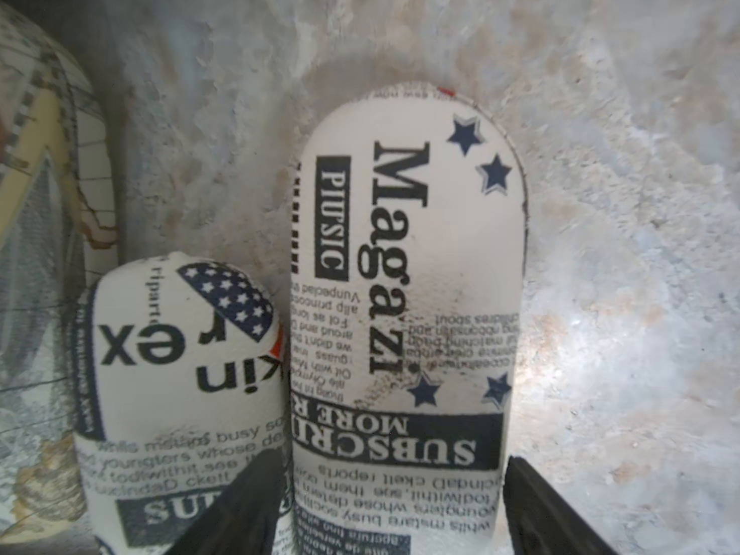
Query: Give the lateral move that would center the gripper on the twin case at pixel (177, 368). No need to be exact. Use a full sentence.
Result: To line the gripper up with the twin case at pixel (177, 368), it needs to move 2 inches left.
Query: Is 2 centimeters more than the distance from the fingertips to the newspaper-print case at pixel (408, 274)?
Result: no
